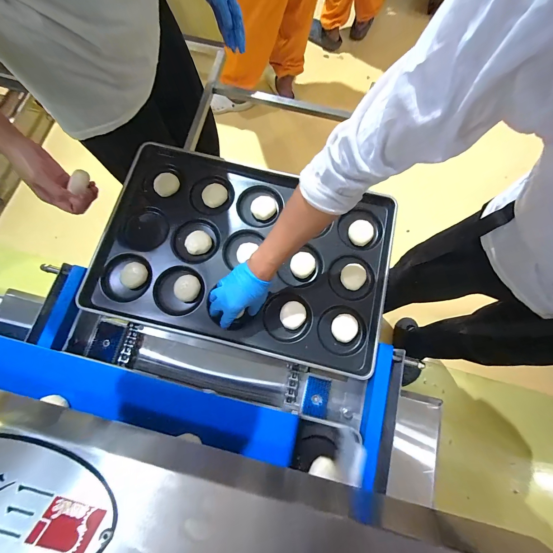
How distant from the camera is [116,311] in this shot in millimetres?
532

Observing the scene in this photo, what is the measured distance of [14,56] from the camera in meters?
0.42

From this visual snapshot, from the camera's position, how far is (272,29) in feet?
3.76

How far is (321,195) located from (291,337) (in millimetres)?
304

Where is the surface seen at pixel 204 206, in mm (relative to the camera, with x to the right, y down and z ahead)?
(-167, -164, 614)

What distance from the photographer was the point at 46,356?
472 mm

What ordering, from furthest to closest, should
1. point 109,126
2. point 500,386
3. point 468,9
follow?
1. point 500,386
2. point 109,126
3. point 468,9

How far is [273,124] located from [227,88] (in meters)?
0.96

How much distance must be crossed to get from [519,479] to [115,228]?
6.349 ft

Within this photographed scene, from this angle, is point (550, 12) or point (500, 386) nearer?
point (550, 12)

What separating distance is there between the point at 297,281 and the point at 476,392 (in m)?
1.29

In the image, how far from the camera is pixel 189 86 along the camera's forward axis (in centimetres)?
63.9

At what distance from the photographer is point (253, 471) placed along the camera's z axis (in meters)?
0.28

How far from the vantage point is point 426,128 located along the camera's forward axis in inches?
9.55

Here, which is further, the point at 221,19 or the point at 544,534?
the point at 544,534

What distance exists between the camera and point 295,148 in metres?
1.64

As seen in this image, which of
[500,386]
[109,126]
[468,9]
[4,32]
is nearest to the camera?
[468,9]

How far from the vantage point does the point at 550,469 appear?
123.5cm

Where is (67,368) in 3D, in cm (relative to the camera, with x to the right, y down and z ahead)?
(-36.8, 16.2, 46.5)

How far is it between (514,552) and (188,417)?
428 mm

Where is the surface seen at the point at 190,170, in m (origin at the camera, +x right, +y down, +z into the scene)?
(-0.201, -0.248, 0.619)

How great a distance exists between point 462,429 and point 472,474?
0.632 feet

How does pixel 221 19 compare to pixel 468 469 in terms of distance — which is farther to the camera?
pixel 468 469
